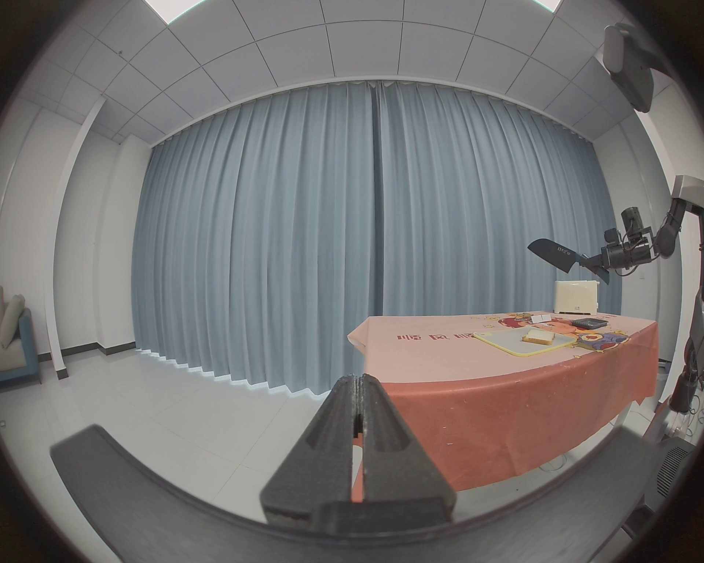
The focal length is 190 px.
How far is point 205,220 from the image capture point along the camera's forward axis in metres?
1.455

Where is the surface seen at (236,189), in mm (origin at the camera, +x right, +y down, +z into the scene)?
(-1013, -804, 1428)

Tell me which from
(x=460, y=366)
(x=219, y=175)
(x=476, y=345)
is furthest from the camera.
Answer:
(x=219, y=175)

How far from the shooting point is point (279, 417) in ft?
3.584

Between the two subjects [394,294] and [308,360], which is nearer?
[394,294]

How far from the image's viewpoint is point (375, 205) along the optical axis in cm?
134.1

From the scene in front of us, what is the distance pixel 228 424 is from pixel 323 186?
5.897ft

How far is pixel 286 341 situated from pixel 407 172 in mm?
1589

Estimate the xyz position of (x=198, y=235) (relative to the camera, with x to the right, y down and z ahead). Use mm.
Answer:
(-1418, -421, 1459)

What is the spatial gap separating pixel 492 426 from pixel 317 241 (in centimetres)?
133.5

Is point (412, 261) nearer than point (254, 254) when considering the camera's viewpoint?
Yes

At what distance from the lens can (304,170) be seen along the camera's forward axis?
1.381 m

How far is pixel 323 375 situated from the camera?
1.390m

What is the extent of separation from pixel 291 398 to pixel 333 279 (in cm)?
101.4

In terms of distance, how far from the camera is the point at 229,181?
144.3 centimetres

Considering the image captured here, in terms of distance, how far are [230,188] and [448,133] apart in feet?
6.511

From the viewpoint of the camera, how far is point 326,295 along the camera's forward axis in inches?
53.98

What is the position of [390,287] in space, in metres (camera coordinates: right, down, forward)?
(0.268, 0.050, 1.286)

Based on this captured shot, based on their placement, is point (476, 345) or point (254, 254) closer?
point (476, 345)

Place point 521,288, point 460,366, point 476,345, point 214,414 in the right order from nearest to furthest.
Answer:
point 460,366, point 476,345, point 214,414, point 521,288

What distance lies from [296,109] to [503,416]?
7.659ft

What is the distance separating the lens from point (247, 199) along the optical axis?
1429 millimetres

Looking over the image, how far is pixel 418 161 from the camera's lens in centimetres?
130.7
